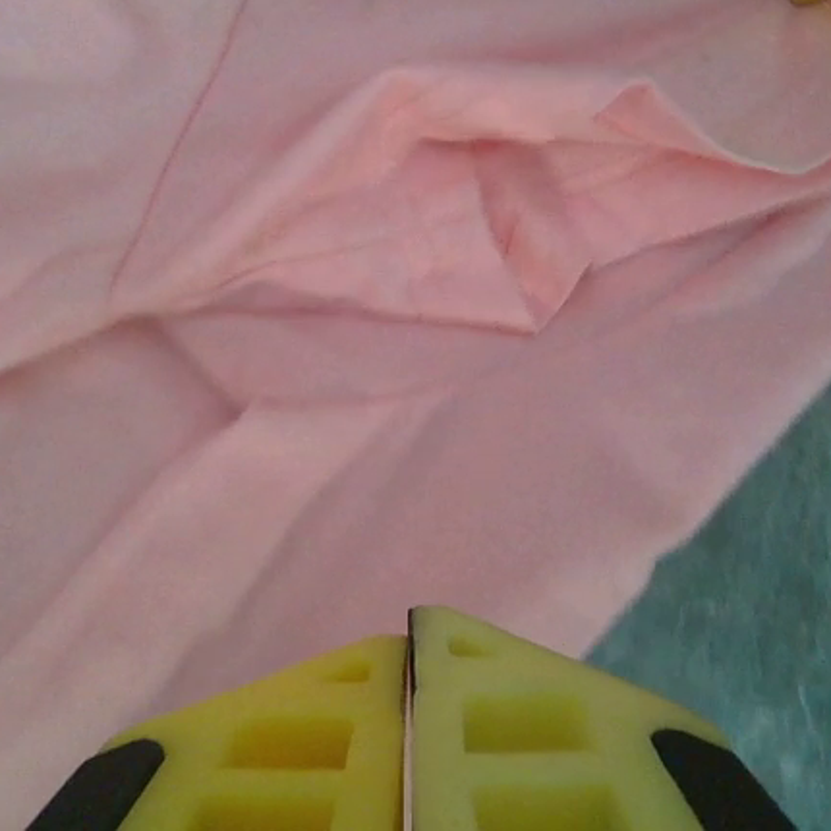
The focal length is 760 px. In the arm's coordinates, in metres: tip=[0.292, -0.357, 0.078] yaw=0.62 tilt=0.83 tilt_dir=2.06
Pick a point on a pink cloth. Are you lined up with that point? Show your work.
Pink cloth: pixel (285, 275)
Spot straight below the gripper: (370, 656)
Error right in the image ≈ -0.020 m
Error up in the image ≈ 0.081 m
Image right, in the arm's axes = (cos(yaw), sin(yaw)) = (cos(0.62), sin(0.62)) = (0.814, 0.581)
Image up, in the arm's axes = (-sin(yaw), cos(yaw)) = (-0.581, 0.814)
Move = error right * image right + error up * image up = -0.020 * (0.814, 0.581) + 0.081 * (-0.581, 0.814) = (-0.063, 0.054) m
New position = tip + move = (0.292, -0.357) + (-0.063, 0.054) = (0.229, -0.303) m
Length of the move = sqrt((-0.063)^2 + 0.054^2) = 0.083 m
Lined up (within 0.02 m)? 0.083 >= 0.02, so no
